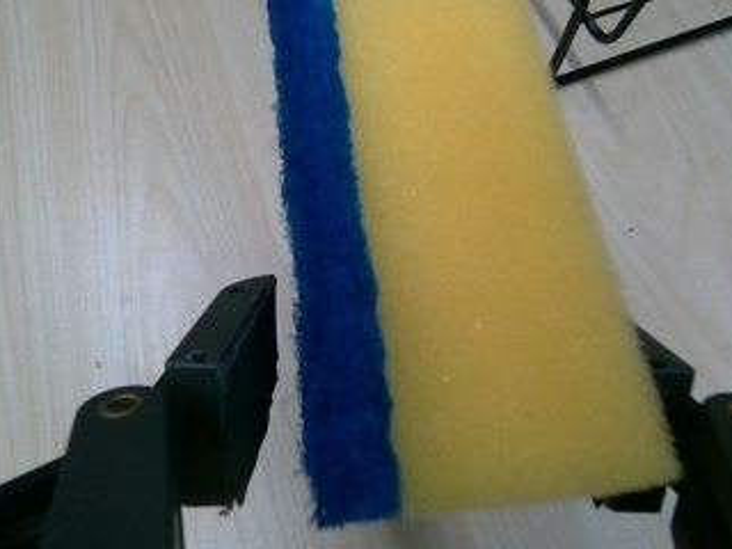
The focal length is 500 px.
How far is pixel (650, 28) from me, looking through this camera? 20.4 centimeters
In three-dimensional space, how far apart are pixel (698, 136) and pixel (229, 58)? 18.4 centimeters
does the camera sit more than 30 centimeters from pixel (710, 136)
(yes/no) no
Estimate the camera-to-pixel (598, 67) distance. 19.5 centimeters
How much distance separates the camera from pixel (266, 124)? 19.0 centimeters
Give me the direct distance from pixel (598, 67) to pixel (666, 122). 3.3 centimeters
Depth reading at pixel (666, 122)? 18.9 centimeters
